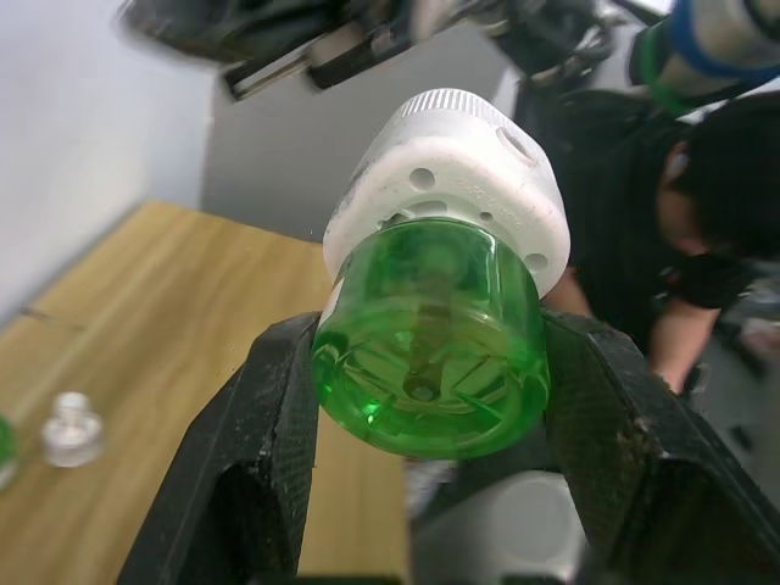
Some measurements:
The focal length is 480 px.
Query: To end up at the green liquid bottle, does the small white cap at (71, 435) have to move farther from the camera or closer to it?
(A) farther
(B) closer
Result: (B) closer
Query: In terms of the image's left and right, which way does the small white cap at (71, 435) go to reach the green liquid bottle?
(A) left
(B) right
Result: (B) right
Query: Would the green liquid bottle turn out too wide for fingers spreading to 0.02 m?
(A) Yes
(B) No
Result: (A) Yes
